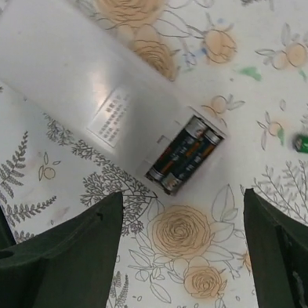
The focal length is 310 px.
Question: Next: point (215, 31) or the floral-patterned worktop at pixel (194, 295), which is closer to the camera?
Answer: point (215, 31)

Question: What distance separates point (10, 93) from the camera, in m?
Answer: 0.185 m

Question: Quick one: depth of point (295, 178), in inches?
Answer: 7.2 in

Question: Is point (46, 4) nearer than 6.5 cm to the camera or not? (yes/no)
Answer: no

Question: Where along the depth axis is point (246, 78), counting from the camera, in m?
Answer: 0.171 m

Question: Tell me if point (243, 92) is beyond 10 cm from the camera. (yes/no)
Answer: yes

